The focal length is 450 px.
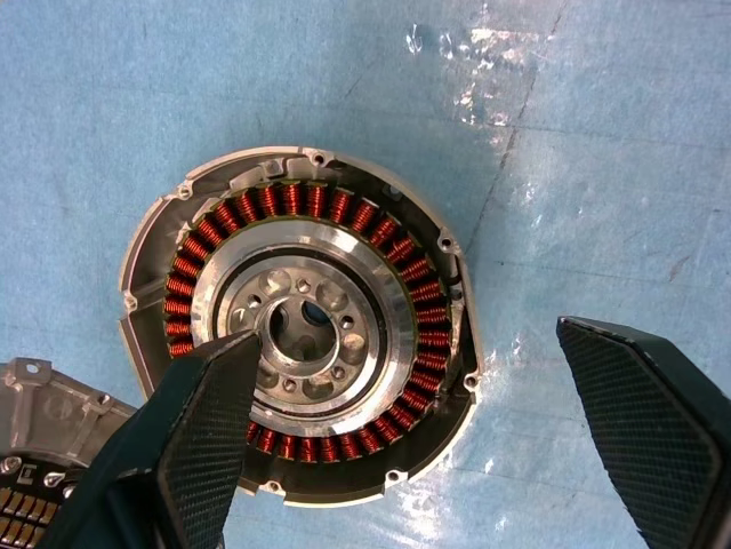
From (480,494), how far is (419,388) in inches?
2.51

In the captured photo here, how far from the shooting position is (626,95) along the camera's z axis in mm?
113

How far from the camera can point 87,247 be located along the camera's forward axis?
5.88 inches

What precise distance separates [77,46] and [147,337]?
3.48 inches

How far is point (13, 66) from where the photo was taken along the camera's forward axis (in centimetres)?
13.5

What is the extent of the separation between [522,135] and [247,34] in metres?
0.080

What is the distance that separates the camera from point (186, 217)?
11.9 cm

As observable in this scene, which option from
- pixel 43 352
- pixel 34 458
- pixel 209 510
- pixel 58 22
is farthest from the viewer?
pixel 43 352

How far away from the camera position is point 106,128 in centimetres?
13.6

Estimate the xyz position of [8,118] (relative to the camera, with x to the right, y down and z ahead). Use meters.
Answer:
(-0.112, -0.051, 0.140)

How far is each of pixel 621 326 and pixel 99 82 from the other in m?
0.153

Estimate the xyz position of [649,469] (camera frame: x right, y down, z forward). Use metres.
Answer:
(0.046, 0.031, 0.072)

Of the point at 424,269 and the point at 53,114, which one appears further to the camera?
the point at 53,114

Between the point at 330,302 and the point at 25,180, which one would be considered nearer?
the point at 330,302

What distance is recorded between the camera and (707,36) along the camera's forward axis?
10.6cm

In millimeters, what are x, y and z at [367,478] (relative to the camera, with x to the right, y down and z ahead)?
(0, 55, 123)

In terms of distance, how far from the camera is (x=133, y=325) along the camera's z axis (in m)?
0.122

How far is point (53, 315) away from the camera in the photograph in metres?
0.159

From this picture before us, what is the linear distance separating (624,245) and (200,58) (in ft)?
0.424

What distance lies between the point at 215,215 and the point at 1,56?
91 mm

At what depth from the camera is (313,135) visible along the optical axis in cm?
12.8

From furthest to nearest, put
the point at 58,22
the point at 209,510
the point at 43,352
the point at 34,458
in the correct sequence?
the point at 43,352, the point at 58,22, the point at 34,458, the point at 209,510
